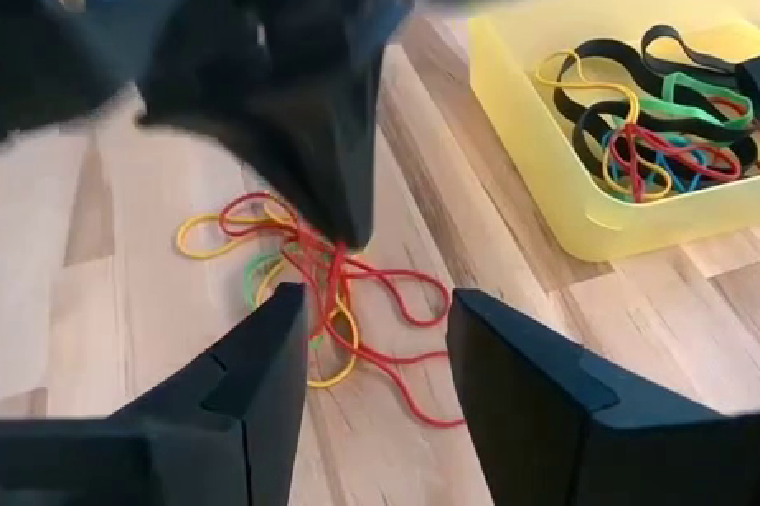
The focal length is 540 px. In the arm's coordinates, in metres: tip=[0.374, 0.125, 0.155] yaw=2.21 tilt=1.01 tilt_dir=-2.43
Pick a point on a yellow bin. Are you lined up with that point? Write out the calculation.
Yellow bin: pixel (653, 210)
Going straight down, the gripper lands at: (395, 470)
Gap right in the image ≈ 0.126 m
Gap up in the image ≈ 0.098 m
Image right, in the arm's axes = (cos(yaw), sin(yaw)) = (cos(2.21), sin(2.21)) = (-0.597, 0.803)
Image up, in the arm's axes = (-sin(yaw), cos(yaw)) = (-0.803, -0.597)
Move = gap right × image right + gap up × image up = 0.126 × (-0.597, 0.803) + 0.098 × (-0.803, -0.597) = (-0.154, 0.043) m
Goal = tip + move = (0.374, 0.125) + (-0.154, 0.043) = (0.220, 0.168) m
Distance to move = √((-0.154)² + 0.043²) = 0.160 m
Lined up (within 0.02 m)? 0.160 ≥ 0.02, so no
